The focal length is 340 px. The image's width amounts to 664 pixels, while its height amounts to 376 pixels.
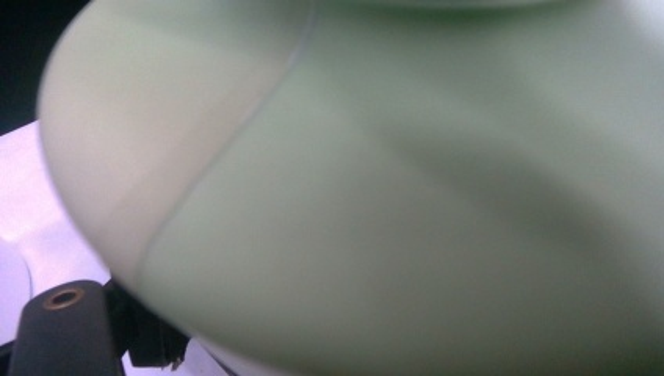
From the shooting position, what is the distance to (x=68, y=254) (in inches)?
10.27

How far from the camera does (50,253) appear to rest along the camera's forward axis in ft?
0.856

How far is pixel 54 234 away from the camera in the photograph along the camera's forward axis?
10.66 inches

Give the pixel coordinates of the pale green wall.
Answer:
(407,204)

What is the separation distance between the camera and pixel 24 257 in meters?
0.257

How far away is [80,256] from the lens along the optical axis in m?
0.260

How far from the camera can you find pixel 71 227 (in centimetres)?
27.5
